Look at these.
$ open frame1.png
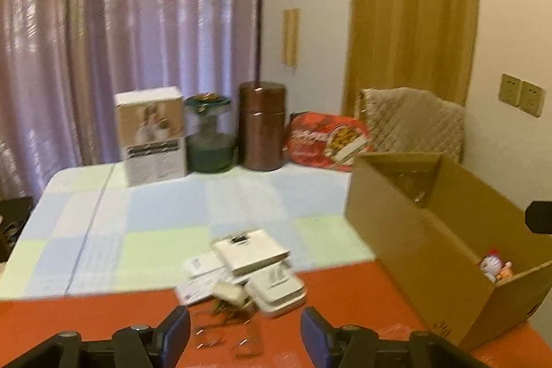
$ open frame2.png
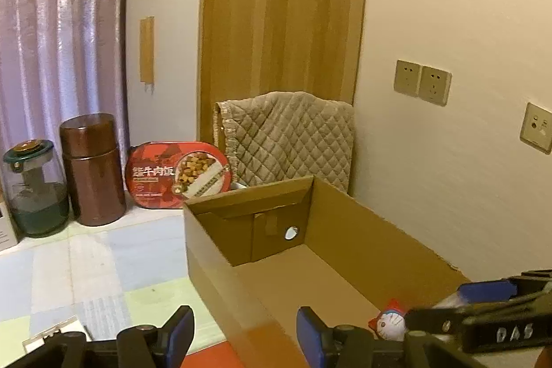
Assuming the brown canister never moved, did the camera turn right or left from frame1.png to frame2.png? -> right
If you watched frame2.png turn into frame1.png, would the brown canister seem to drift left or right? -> right
